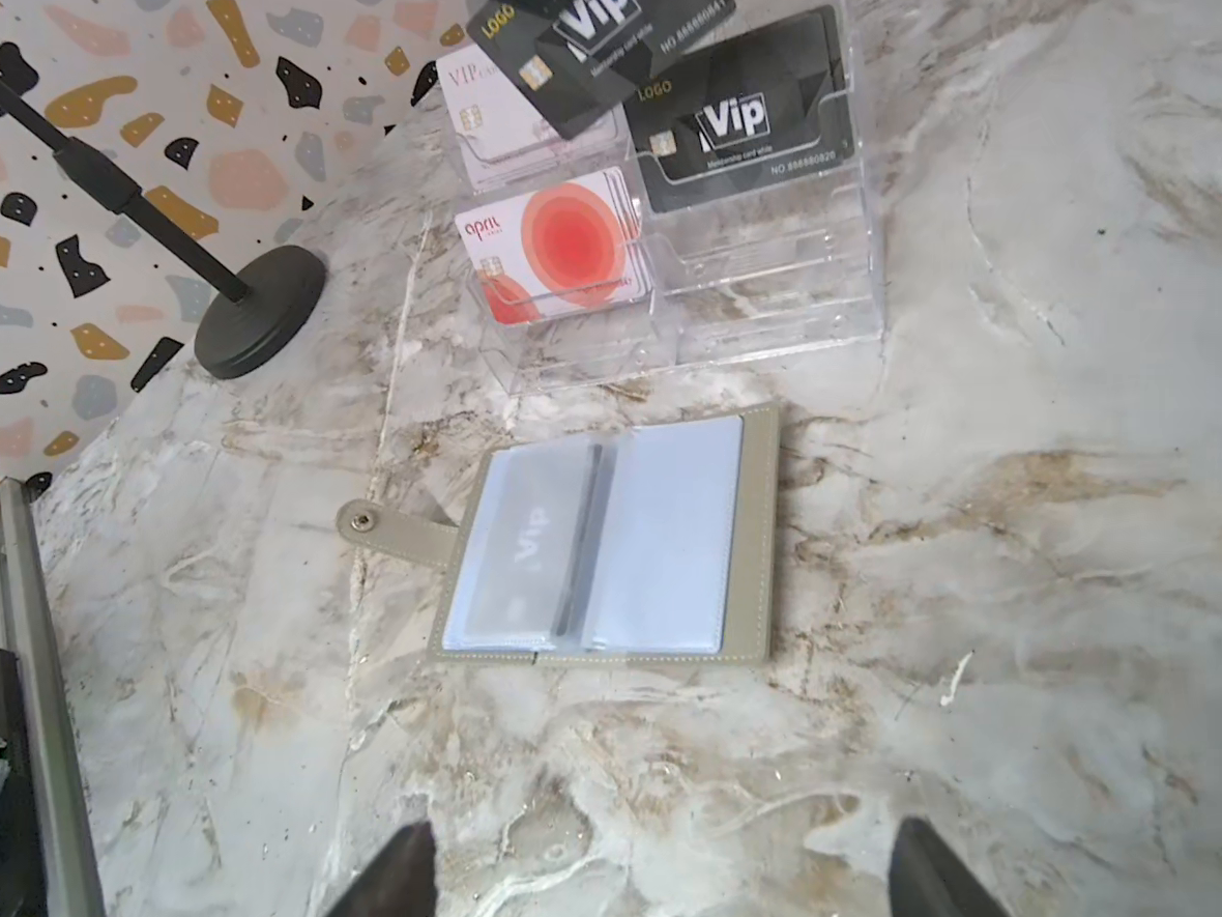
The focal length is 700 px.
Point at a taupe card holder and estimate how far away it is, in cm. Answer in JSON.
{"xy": [759, 534], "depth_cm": 26.4}
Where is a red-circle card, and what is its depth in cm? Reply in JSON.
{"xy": [559, 249], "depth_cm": 33.6}
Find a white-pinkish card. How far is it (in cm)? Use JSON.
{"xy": [483, 115], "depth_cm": 34.3}
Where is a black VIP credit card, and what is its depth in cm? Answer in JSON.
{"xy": [617, 8], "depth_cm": 23.3}
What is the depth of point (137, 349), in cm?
62.1
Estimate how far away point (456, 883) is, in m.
0.258
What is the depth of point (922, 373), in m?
0.282
